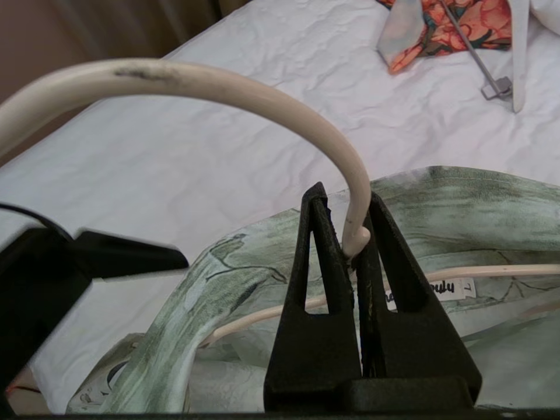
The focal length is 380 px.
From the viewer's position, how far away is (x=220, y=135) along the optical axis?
72.8cm

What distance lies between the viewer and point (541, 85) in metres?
0.639

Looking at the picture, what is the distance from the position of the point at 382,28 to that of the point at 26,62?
1.206 m

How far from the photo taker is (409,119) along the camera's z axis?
663mm

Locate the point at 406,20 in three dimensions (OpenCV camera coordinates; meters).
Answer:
(0.262, -0.392, 0.750)

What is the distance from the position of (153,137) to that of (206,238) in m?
0.263

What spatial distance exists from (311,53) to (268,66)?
97 mm

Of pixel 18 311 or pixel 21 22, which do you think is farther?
pixel 21 22

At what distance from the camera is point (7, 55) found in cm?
128.2

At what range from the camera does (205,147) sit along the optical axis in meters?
0.719

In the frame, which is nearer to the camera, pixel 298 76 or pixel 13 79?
pixel 298 76

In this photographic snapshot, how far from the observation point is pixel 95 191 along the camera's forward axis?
727mm

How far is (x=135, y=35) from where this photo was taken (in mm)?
1609

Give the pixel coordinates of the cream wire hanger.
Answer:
(243, 88)

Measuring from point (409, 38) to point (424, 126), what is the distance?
0.211m

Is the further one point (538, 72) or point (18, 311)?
point (538, 72)

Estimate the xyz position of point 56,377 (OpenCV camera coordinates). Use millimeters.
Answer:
(-319, 240, 562)

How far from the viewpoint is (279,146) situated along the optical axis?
27.18 inches
